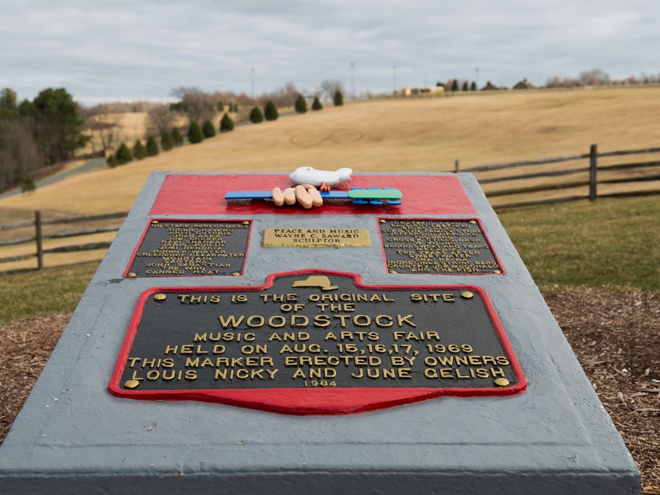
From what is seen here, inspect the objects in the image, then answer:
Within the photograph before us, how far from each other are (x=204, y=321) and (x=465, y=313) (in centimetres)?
184

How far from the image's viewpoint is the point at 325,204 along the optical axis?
584cm

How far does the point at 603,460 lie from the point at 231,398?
2113mm

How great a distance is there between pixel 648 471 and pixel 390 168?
31369 mm

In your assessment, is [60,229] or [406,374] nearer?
[406,374]

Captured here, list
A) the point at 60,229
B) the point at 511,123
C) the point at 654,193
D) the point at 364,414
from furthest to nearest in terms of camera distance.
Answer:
the point at 511,123
the point at 60,229
the point at 654,193
the point at 364,414

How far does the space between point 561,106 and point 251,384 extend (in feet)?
173

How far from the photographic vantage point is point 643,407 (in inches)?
213

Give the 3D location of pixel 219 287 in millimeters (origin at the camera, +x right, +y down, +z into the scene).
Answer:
(-826, 300, 4709)

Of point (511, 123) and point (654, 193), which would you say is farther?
point (511, 123)

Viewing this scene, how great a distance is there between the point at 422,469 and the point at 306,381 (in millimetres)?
905

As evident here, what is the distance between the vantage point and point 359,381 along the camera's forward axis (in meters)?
3.92

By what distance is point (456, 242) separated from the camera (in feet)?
17.6

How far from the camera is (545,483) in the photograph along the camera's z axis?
3.39m

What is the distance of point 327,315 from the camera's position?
4453 mm

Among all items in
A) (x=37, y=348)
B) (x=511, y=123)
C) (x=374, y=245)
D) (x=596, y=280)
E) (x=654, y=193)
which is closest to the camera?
(x=374, y=245)

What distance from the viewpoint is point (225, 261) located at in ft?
16.5

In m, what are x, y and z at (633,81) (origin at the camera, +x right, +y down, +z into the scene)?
(35.02, -19.14, 73.45)

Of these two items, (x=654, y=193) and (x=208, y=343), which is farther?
(x=654, y=193)

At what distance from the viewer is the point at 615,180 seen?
1848 centimetres

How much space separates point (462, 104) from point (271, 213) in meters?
55.9

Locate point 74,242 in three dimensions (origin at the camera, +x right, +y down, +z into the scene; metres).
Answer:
(-9.63, -0.20, 23.79)

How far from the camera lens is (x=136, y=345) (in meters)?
4.21
